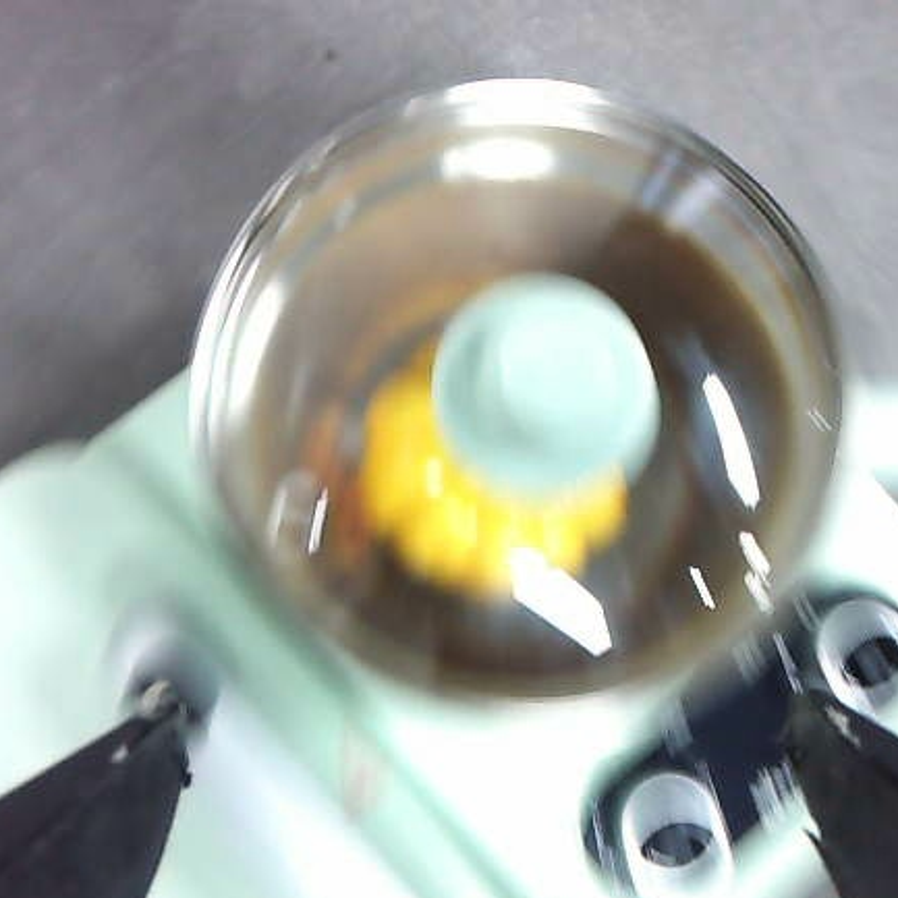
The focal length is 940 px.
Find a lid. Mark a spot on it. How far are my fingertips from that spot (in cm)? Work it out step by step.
Where the fingertips would meet: at (500, 725), depth ≈ 12.3 cm
Lid: at (515, 399), depth ≈ 18.9 cm
Ahead = object depth - fingertip depth = 18.9 - 12.3 = 6.6 cm
Right of the fingertips ≈ 0.4 cm
Down from the fingertips ≈ -5.0 cm
Total distance = sqrt(ahead^2 + right^2 + down^2) = sqrt(6.6^2 + 0.4^2 + (-5.0)^2) = 8.3 cm
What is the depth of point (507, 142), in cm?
23.2
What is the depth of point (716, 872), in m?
0.289
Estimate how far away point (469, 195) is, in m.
0.237
